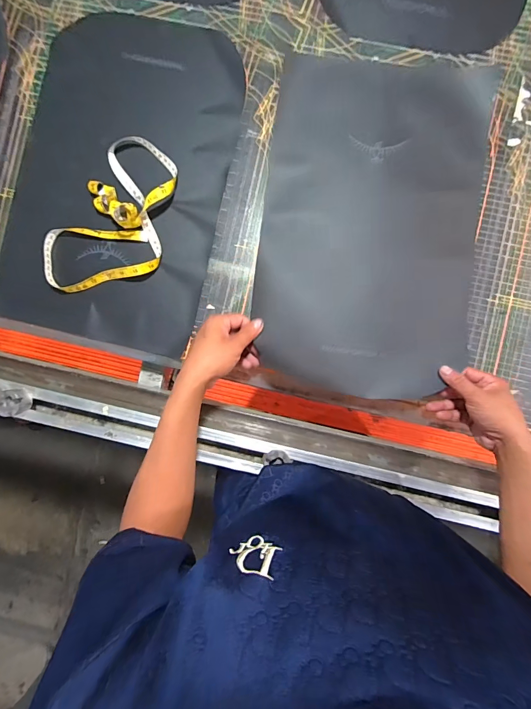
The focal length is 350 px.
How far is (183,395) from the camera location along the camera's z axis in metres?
0.426

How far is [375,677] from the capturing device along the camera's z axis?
190mm

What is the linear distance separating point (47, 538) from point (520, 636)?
160.2cm

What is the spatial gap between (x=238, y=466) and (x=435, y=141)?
1.865ft

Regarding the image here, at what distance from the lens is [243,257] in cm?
55.4

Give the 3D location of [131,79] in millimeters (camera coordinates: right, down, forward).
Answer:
(-217, -444, 570)

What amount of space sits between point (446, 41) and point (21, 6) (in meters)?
0.682

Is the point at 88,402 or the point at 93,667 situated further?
the point at 88,402

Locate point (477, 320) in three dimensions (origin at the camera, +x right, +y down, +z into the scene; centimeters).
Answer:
(32.4, -5.3, 53.9)

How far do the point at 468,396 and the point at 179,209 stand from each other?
1.655 ft

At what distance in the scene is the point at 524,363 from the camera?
53.8 centimetres

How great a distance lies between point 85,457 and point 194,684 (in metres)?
1.309

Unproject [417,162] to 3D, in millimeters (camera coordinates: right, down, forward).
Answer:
(231, -292, 535)

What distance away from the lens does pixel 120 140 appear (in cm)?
55.1

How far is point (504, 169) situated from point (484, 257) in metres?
0.139

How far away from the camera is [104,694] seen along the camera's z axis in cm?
19.9

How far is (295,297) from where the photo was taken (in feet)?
1.746

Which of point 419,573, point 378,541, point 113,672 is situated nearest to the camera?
point 113,672

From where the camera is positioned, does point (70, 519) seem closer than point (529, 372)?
No

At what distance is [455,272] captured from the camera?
1.756ft

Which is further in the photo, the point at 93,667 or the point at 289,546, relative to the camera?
the point at 289,546

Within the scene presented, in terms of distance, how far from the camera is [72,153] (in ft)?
1.853

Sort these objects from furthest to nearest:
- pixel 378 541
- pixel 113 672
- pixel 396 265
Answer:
pixel 396 265 → pixel 378 541 → pixel 113 672
